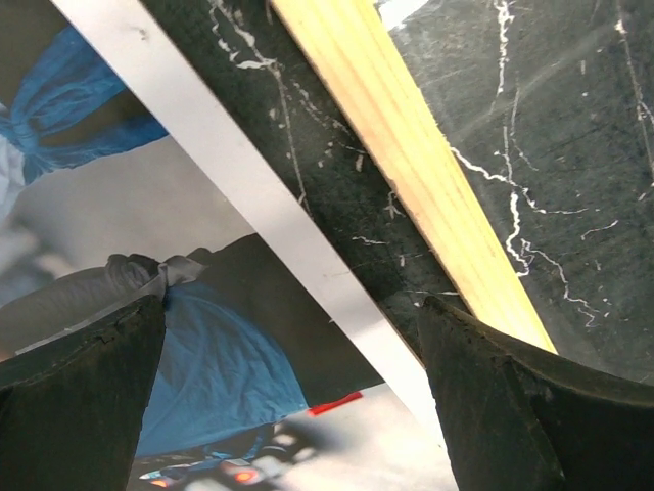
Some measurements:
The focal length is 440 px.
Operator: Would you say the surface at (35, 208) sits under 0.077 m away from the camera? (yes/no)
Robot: no
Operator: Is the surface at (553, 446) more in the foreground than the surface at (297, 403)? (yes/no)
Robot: yes
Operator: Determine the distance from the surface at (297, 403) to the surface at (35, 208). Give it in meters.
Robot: roughly 0.122 m
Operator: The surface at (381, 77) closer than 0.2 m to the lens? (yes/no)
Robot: yes
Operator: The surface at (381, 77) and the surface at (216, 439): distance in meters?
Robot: roughly 0.158 m
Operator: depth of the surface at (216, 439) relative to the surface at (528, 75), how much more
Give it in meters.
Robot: roughly 0.057 m
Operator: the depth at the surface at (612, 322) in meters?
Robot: roughly 0.194 m
